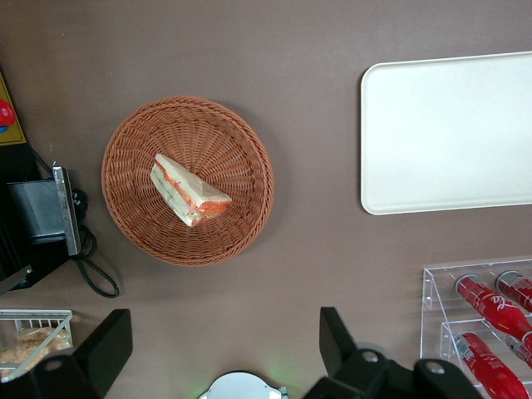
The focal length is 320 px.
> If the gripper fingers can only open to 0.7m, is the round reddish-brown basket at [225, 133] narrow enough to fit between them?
yes
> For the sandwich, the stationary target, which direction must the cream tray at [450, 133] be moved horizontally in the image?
left
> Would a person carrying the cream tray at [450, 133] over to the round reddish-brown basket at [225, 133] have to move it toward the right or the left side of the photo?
left
